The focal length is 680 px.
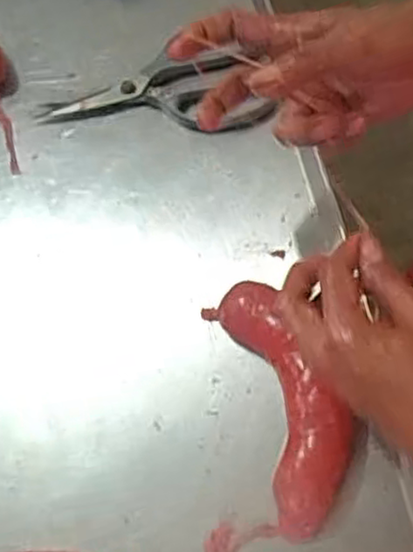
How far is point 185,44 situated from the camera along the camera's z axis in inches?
15.56

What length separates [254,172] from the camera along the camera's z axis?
0.549m

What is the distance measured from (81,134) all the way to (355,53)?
28.2 cm

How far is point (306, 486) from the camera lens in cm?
41.9

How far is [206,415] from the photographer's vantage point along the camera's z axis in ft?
1.535

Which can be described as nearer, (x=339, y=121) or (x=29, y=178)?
(x=339, y=121)

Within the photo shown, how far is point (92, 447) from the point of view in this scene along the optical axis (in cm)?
47.3

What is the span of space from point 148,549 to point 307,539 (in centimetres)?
9.7

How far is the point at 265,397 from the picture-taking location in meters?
0.463

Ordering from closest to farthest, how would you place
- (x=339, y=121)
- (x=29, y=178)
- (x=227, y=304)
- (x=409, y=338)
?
(x=409, y=338), (x=339, y=121), (x=227, y=304), (x=29, y=178)

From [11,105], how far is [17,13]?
0.351 ft

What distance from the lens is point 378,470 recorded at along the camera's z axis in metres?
0.421

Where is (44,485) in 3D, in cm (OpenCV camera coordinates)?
(-10.2, 13.2, 46.6)

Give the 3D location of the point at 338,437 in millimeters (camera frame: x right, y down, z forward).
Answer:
(80, 96, 414)

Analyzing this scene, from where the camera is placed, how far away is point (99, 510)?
0.456 m

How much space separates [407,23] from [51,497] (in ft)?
1.199

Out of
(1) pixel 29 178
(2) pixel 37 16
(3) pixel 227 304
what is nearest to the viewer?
(3) pixel 227 304

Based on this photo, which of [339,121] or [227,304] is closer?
[339,121]

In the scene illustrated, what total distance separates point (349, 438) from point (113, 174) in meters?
0.286

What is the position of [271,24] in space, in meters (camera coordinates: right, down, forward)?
(0.039, -0.151, 0.394)

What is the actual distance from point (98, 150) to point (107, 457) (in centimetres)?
24.6

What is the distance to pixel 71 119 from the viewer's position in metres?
0.582
